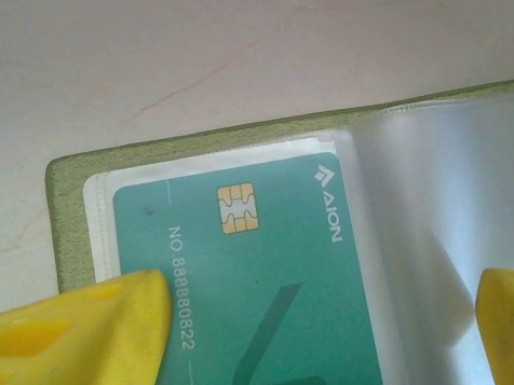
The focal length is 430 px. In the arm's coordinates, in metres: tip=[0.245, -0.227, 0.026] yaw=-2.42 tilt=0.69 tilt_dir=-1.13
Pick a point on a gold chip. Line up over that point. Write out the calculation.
Gold chip: at (239, 208)
Going straight down, the gripper lands at: (311, 285)
Error right in the picture ≈ -0.018 m
Error up in the picture ≈ 0.019 m
Picture right, in the arm's axes = (cos(yaw), sin(yaw)) = (cos(-2.42), sin(-2.42)) = (-0.751, -0.661)
Picture up, in the arm's axes = (-sin(yaw), cos(yaw)) = (0.661, -0.751)
Move = error right × picture right + error up × picture up = -0.018 × (-0.751, -0.661) + 0.019 × (0.661, -0.751) = (0.026, -0.002) m
Target = tip + move = (0.245, -0.227) + (0.026, -0.002) = (0.271, -0.229) m
Distance to move = √(0.026² + (-0.002)²) = 0.026 m
Lined up before the move (within 0.02 m)? 0.026 ≥ 0.02, so no
